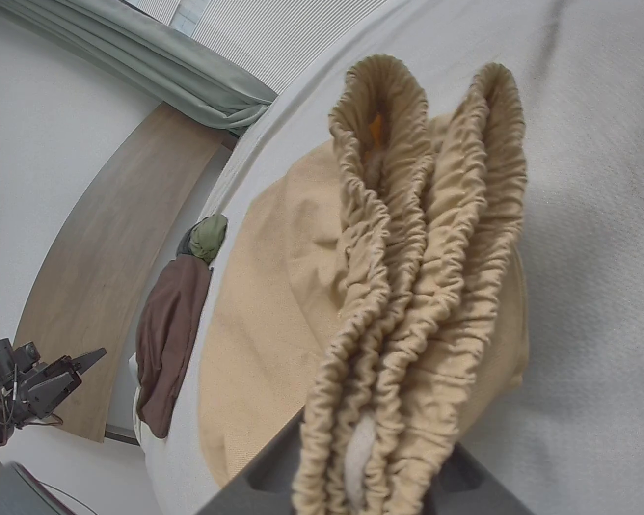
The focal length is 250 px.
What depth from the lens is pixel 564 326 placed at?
0.05 m

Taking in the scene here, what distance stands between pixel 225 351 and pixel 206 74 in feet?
4.32

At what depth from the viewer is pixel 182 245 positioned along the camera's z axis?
580 millimetres

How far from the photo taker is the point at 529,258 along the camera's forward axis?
0.07 metres

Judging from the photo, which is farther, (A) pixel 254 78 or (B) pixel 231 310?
(A) pixel 254 78

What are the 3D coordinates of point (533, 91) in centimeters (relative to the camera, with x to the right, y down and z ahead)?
(10.1, -8.5, 8.5)

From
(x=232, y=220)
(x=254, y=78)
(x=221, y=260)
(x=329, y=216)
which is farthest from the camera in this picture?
(x=254, y=78)

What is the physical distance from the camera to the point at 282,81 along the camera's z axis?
1.14 metres

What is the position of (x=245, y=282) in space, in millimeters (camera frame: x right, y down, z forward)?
(-61, 20, 203)

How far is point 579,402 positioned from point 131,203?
1235 millimetres

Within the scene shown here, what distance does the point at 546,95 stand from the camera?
0.08 m

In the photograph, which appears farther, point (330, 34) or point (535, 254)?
point (330, 34)

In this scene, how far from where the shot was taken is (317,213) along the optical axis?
127mm

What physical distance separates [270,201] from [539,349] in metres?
0.21

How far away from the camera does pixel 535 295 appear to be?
62mm

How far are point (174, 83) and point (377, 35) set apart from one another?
112.0cm

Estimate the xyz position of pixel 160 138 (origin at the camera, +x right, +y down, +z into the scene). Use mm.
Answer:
(-772, -552, 1054)

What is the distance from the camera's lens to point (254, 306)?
185 mm

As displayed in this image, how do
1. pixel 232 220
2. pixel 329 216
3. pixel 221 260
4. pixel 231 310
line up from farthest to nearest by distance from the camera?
pixel 232 220
pixel 221 260
pixel 231 310
pixel 329 216

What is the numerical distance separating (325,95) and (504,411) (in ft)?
1.50

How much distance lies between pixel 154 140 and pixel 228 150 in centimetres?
38.0

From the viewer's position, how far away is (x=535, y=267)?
6.5 cm

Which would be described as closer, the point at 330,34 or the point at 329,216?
the point at 329,216
